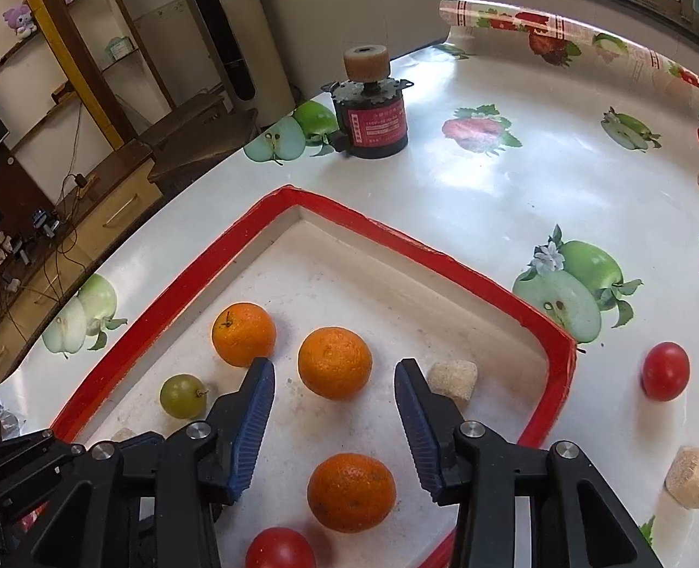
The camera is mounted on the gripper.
Work out which of the red tomato at column 280, row 557 and the green grape-like fruit at column 183, row 395 is closer to the camera. The red tomato.
Need depth of the spot at pixel column 354, row 121 from the camera. 24.2 centimeters.
From the viewpoint of this shot, is the spot at pixel column 501, row 82 under 25 centimeters away? Reply YES or NO. NO.
Work out how far the spot at pixel column 304, row 113 is from the camera's viewpoint. 28.8 centimeters.
